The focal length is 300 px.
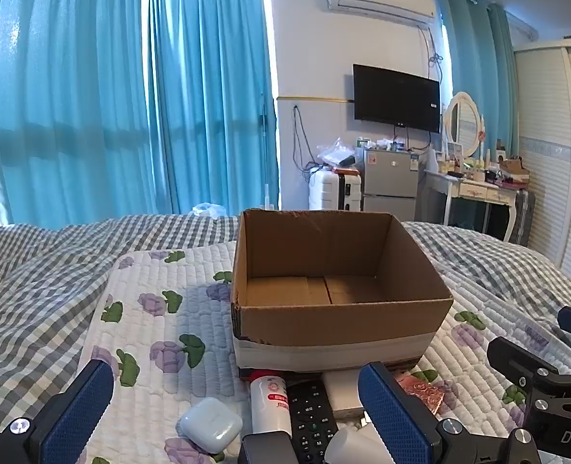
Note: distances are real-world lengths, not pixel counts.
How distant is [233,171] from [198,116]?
1.682 ft

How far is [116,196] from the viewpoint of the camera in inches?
58.65

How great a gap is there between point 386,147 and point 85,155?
1.783 meters

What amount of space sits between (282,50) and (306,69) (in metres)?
0.226

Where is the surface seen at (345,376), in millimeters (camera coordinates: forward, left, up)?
(277, -66, -145)

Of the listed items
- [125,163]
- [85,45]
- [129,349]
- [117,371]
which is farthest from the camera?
[125,163]

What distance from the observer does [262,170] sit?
2.285 meters

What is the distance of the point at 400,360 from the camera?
0.952 feet

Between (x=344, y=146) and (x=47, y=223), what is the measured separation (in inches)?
67.73

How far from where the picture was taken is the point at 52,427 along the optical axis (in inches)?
1.77

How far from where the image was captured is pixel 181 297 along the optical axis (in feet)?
1.251

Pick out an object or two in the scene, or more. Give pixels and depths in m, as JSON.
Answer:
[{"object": "red-capped white tube", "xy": [271, 404], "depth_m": 0.235}, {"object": "cardboard box", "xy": [338, 320], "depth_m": 0.240}, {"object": "black remote", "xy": [317, 445], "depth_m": 0.205}, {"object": "white earbud case", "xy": [210, 425], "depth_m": 0.209}]

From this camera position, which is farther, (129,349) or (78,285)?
(78,285)

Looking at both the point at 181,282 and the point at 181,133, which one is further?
the point at 181,133

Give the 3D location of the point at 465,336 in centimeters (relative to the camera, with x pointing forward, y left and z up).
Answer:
(32.4, -24.5, -12.3)

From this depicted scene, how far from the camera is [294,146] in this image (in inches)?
84.66

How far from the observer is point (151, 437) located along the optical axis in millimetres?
179

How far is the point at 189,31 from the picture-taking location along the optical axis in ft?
6.140
